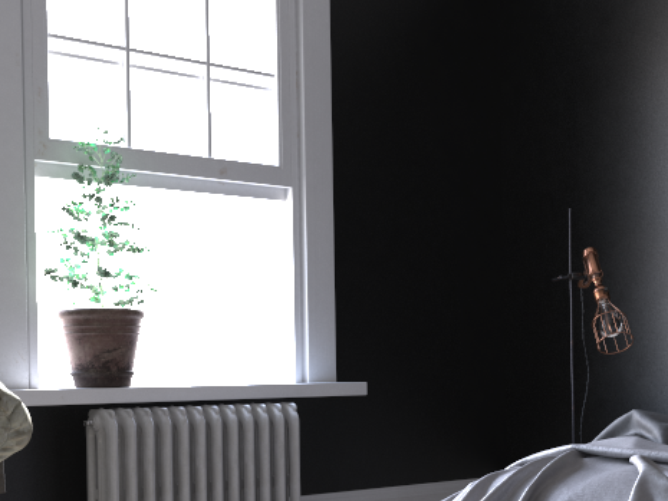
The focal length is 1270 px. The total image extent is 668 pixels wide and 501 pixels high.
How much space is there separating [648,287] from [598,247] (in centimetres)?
43

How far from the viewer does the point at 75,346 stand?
18.5ft

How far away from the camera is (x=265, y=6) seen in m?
6.58

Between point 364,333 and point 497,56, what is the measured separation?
198 centimetres

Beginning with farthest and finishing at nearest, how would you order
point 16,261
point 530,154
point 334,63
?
1. point 530,154
2. point 334,63
3. point 16,261

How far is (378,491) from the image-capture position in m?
6.86

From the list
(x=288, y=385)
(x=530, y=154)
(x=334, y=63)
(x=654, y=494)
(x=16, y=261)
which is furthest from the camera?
(x=530, y=154)

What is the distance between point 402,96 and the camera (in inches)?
284

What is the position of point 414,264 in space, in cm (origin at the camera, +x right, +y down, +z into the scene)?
(45, 8, 717)

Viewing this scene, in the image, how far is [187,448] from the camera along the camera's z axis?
571 cm

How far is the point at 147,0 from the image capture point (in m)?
6.16

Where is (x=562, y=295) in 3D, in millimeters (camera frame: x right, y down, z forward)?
(1306, 250, 7227)

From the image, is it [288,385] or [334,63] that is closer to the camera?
[288,385]

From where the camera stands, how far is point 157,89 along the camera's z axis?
20.2ft

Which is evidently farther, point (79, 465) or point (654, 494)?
point (79, 465)

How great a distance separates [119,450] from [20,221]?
1060mm

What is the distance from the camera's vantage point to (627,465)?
3.78 m

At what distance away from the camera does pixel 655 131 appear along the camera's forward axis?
6772 millimetres

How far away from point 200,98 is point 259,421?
1.57 meters

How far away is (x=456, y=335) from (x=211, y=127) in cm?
195

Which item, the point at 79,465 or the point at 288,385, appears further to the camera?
the point at 288,385

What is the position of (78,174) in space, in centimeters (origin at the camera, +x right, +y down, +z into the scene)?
(-107, -31, 559)

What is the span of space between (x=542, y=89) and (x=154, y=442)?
3228 millimetres
